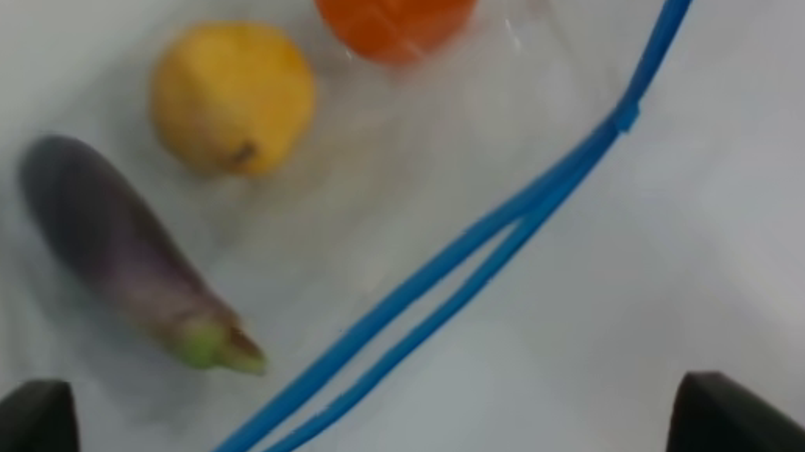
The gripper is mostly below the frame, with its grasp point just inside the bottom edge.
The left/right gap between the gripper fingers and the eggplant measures 0.091 m left.
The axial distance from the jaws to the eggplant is 0.249 m.
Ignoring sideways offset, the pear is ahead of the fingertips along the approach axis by 0.274 m.
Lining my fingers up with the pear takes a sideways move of 0.050 m left.
